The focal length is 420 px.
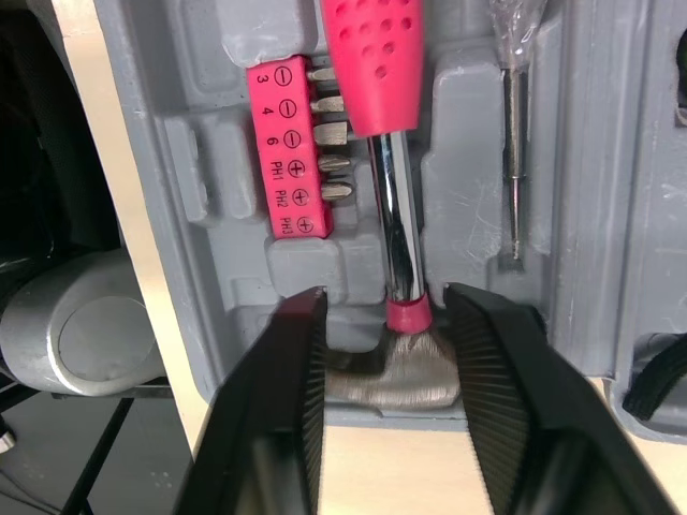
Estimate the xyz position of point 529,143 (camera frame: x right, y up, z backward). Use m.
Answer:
(0.045, 0.029, -0.104)

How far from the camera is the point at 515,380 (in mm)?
65

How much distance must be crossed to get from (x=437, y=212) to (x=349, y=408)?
0.230 feet

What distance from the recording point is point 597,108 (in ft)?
0.312

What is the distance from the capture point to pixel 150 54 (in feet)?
0.373

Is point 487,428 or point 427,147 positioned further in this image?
point 427,147

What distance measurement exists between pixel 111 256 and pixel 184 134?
0.639 feet

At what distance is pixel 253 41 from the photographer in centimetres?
10.3

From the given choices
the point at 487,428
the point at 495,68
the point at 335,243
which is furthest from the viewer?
the point at 335,243

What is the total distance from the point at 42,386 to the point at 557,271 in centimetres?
29.9

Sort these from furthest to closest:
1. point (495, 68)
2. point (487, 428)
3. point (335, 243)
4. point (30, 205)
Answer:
point (30, 205)
point (335, 243)
point (495, 68)
point (487, 428)

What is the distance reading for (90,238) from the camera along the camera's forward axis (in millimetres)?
279

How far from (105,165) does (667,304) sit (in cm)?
17.4

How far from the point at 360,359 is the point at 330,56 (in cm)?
8.3

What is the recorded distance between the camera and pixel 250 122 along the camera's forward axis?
0.117 m

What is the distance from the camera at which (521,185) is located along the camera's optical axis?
0.108 meters

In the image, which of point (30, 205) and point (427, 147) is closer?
point (427, 147)

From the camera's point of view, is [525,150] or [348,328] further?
[348,328]

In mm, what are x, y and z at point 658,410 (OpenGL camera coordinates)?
(87, -42, -117)

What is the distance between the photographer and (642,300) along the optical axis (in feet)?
0.357

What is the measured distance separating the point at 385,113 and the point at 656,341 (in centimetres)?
9.5

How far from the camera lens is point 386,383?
12.3 cm

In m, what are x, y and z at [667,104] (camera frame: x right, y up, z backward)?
(0.072, 0.035, -0.094)
